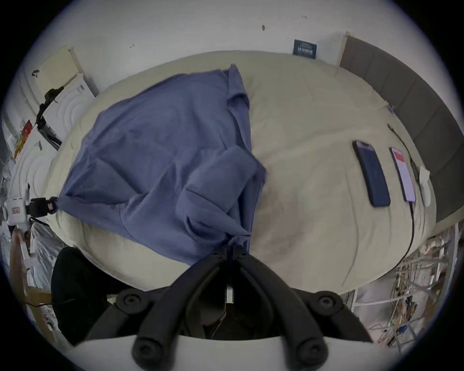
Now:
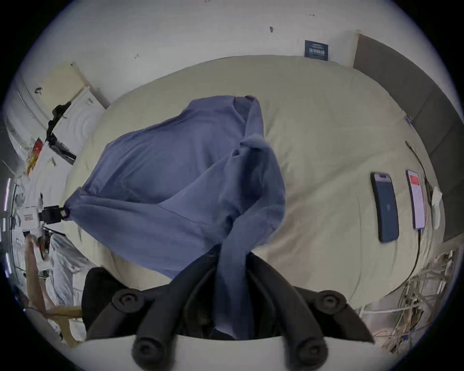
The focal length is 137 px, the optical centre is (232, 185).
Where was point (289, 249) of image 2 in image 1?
[271, 203]
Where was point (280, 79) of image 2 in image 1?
[266, 68]
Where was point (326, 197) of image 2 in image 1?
[308, 156]
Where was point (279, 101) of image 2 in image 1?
[262, 82]
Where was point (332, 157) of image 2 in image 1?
[312, 125]
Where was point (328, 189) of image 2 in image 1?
[309, 149]
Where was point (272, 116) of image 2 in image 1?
[254, 92]
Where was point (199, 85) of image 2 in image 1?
[189, 71]
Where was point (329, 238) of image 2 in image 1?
[316, 195]
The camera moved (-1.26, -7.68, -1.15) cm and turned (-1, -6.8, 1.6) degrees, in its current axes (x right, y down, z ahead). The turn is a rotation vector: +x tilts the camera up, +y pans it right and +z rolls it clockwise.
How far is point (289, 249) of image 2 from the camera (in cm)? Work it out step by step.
In image 1: (271, 203)
Lens distortion: too large to triangulate
Estimated depth ≈ 18.2 cm
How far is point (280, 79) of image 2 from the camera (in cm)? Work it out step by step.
In image 1: (266, 68)
Lens distortion: too large to triangulate
Estimated depth ≈ 36.6 cm
